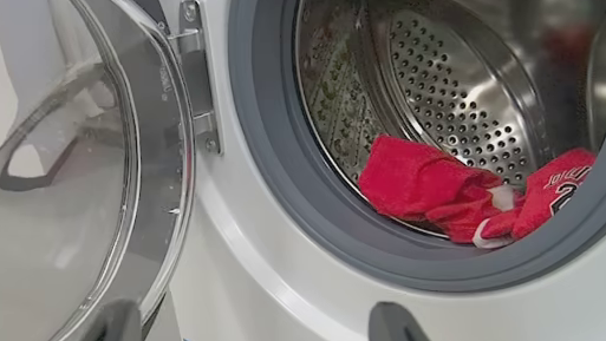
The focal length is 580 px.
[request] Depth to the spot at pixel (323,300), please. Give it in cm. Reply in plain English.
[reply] The spot at pixel (323,300) has a depth from the camera of 56 cm.
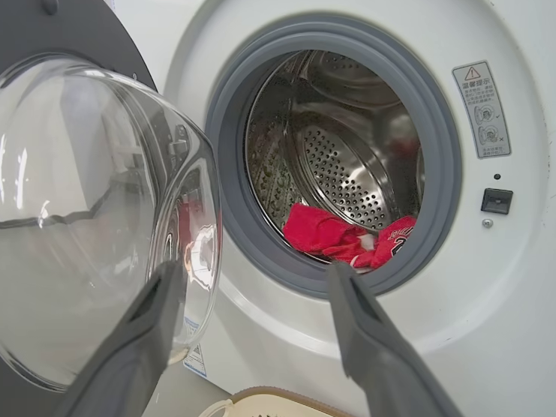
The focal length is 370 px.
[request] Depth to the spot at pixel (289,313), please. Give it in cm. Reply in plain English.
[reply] The spot at pixel (289,313) has a depth from the camera of 54 cm.
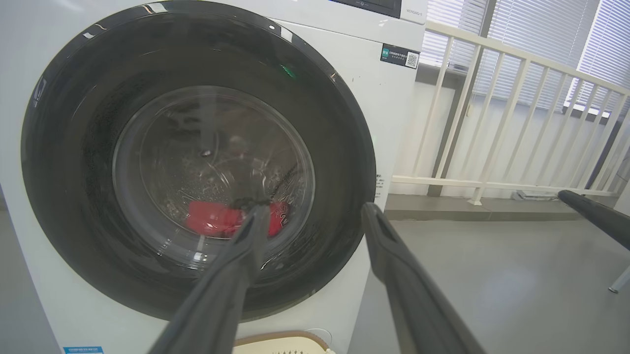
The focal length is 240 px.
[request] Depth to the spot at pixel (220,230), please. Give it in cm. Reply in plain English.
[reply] The spot at pixel (220,230) has a depth from the camera of 48 cm.
